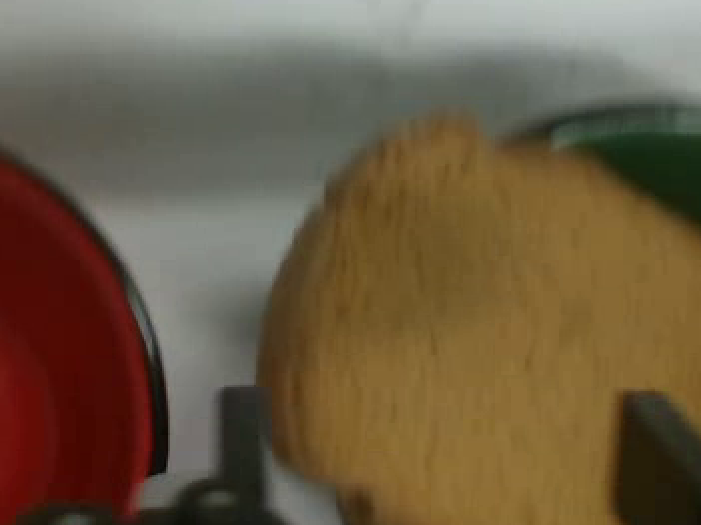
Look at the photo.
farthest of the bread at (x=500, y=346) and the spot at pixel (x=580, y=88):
spot at pixel (x=580, y=88)
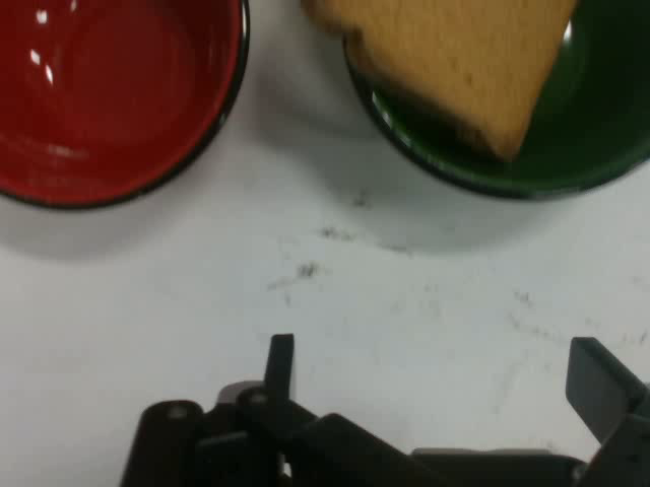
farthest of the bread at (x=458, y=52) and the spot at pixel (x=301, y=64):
spot at pixel (x=301, y=64)
